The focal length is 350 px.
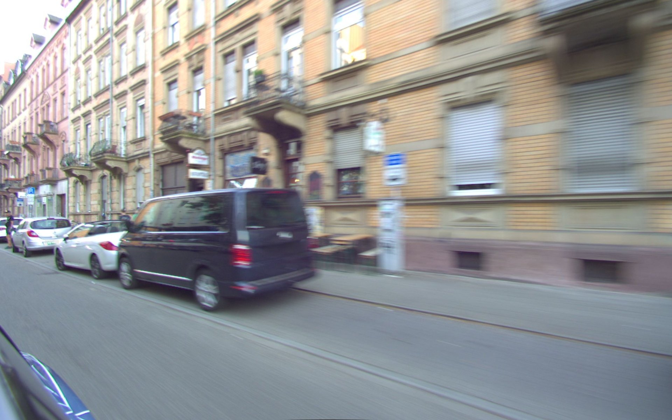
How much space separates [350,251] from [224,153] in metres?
7.07

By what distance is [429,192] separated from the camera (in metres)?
8.15

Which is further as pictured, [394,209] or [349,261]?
[349,261]

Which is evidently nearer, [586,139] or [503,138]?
[586,139]

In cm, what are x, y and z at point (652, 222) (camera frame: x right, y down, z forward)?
(528, 21, 572)

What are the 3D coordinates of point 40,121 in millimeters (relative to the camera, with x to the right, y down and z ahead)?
(-26039, -7619, 31281)

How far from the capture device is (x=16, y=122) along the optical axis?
38112 millimetres

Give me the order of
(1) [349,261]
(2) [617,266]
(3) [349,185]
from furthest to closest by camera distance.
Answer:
(3) [349,185]
(1) [349,261]
(2) [617,266]

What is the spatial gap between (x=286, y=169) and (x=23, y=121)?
1547 inches

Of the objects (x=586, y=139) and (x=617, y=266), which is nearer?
(x=617, y=266)

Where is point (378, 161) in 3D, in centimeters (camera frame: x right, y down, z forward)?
(119, -116, 883)

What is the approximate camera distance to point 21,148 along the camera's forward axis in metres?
36.1

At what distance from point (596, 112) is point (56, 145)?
3382cm

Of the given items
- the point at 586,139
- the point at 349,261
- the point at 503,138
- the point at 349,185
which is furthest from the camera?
the point at 349,185

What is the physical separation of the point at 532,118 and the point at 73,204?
94.2ft

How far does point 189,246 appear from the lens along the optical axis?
556cm

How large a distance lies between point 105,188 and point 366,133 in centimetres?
1984

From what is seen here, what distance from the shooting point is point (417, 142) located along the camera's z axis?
27.3 ft

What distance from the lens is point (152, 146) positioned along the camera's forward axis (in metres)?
17.0

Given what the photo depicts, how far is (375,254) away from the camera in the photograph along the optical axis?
838 cm

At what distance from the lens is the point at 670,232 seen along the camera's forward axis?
18.4 ft

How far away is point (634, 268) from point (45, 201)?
37.6 metres

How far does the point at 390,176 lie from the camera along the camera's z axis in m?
8.15
